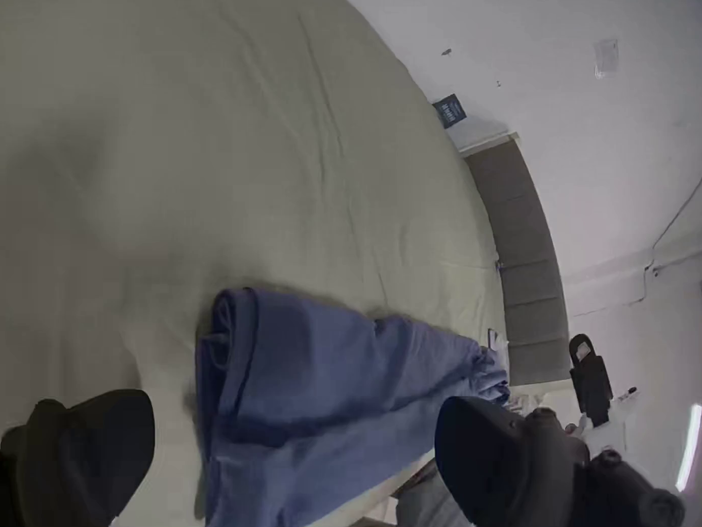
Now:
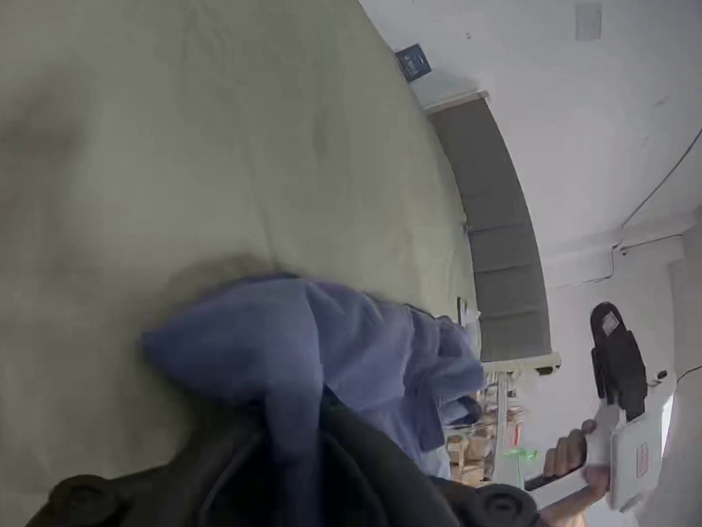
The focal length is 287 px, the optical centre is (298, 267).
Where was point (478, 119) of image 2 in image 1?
[509, 159]
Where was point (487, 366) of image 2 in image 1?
[513, 390]
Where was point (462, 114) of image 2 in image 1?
[494, 155]
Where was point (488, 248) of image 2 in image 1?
[517, 283]
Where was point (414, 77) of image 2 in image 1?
[451, 124]
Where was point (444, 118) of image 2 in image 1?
[478, 159]
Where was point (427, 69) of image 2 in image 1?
[462, 115]
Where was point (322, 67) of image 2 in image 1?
[398, 180]
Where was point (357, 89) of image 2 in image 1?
[416, 183]
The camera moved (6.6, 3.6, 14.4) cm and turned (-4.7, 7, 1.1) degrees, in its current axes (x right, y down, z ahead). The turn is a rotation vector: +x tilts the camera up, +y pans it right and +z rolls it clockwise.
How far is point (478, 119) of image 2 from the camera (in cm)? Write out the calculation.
In image 1: (509, 159)
Lens distortion: too large to triangulate
Estimated depth: about 99.7 cm
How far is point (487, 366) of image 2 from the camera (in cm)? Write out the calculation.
In image 1: (513, 390)
Lens distortion: too large to triangulate
Estimated depth: about 85.3 cm
